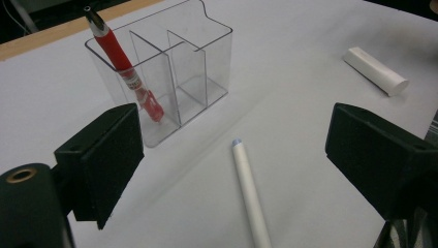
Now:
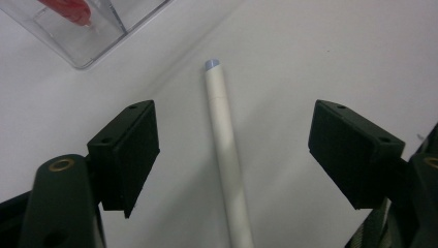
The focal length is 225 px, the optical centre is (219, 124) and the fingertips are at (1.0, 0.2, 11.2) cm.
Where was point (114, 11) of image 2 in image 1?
[178, 113]
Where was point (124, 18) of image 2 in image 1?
[182, 117]
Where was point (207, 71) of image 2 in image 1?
[233, 146]
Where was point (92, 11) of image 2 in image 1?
[164, 114]
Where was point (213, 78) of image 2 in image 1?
[238, 149]
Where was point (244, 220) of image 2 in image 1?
out of view
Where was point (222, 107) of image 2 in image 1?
[246, 168]
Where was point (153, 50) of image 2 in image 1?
[197, 136]
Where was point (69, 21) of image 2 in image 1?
[151, 118]
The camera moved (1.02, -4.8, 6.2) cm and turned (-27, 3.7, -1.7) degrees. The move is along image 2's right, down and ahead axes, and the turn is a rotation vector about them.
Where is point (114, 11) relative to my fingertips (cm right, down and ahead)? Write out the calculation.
Same point in image 1: (178, 113)
Lens distortion: small
Without the rotation = (178, 113) rotated by (27, -3.7, 1.7) degrees = (157, -8)
Shift in x = 157 - 114 = 43 px
Pixels from centre = 157 - 219 = -62 px
Depth = (focal length * move right - pixels from centre * move ahead) / shift = (225 * 1.02 - (-62) * 6.2) / 43 = (229.5 - (-384.4)) / 43 = 613.9 / 43 = 14.3 cm
Right of the camera = (x - centre x) * depth / focal length = (114 - 219) * 14.3 / 225 = -6.7 cm
Down from the camera = (y - centre y) * depth / focal length = (11 - 124) * 14.3 / 225 = -7.2 cm
Offset = (right, down, depth) - fingertips = (-6.7, -7.2, 14.3) - (1.0, 0.2, 11.2) = (-7.7, -7.4, 3.1) cm
Is that point where the fingertips would close? no
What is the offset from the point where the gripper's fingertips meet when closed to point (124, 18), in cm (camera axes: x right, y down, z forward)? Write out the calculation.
Same point in image 1: (182, 117)
Lens distortion: small
Without the rotation = (182, 117) rotated by (27, -3.7, 1.7) degrees = (162, -2)
Shift in x = 162 - 124 = 38 px
Pixels from centre = 162 - 219 = -57 px
Depth = (focal length * move right - pixels from centre * move ahead) / shift = (225 * 1.02 - (-57) * 6.2) / 38 = (229.5 - (-353.4)) / 38 = 582.9 / 38 = 15.3 cm
Right of the camera = (x - centre x) * depth / focal length = (124 - 219) * 15.3 / 225 = -6.5 cm
Down from the camera = (y - centre y) * depth / focal length = (18 - 124) * 15.3 / 225 = -7.2 cm
Offset = (right, down, depth) - fingertips = (-6.5, -7.2, 15.3) - (1.0, 0.2, 11.2) = (-7.5, -7.4, 4.1) cm
Is that point where the fingertips would close? no
